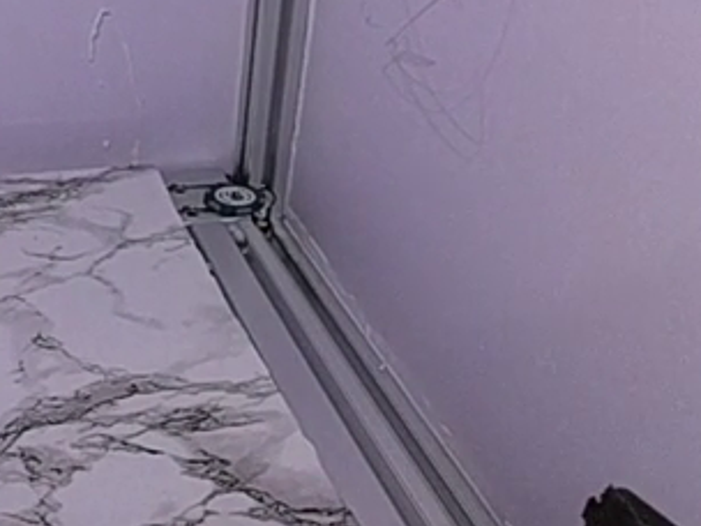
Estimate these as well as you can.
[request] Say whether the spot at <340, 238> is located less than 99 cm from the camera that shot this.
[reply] Yes
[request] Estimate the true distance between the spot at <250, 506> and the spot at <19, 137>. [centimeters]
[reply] 30 cm
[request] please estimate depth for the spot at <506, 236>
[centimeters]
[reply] 33 cm
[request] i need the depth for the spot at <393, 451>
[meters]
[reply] 0.34 m
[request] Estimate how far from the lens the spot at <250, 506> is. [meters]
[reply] 0.28 m
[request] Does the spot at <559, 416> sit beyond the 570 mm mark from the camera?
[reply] No
